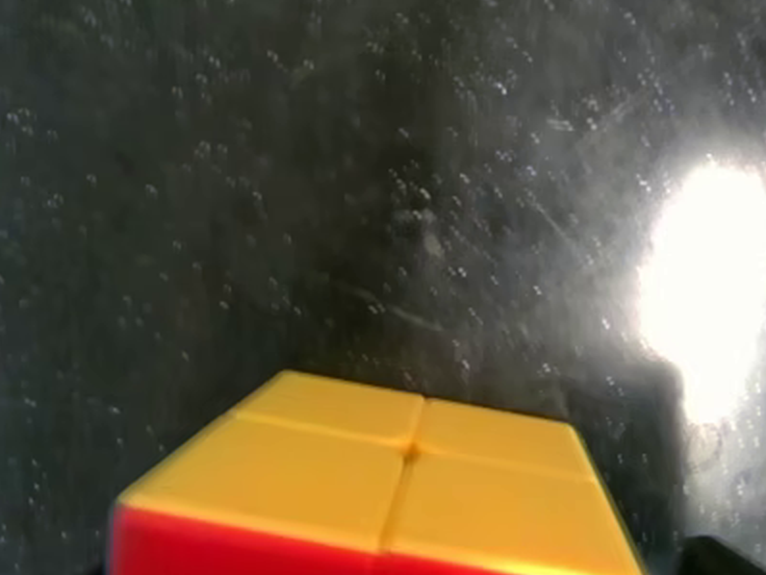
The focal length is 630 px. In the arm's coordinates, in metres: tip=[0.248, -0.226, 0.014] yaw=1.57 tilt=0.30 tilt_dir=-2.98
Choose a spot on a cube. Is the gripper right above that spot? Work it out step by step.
Cube: pixel (389, 477)
Where the gripper would land: (455, 503)
Gap right in the image ≈ -0.007 m
Gap up in the image ≈ 0.019 m
Image right, in the arm's axes = (cos(yaw), sin(yaw)) = (cos(1.57), sin(1.57)) = (0.001, 1.000)
Image up, in the arm's axes = (-sin(yaw), cos(yaw)) = (-1.000, 0.001)
Move = gap right * image right + gap up * image up = -0.007 * (0.001, 1.000) + 0.019 * (-1.000, 0.001) = (-0.019, -0.007) m
Target = tip + move = (0.248, -0.226) + (-0.019, -0.007) = (0.229, -0.233) m
Distance to move = sqrt((-0.019)^2 + (-0.007)^2) = 0.02025 m
Lined up (within 0.02 m)? 0.02025 >= 0.02, so no
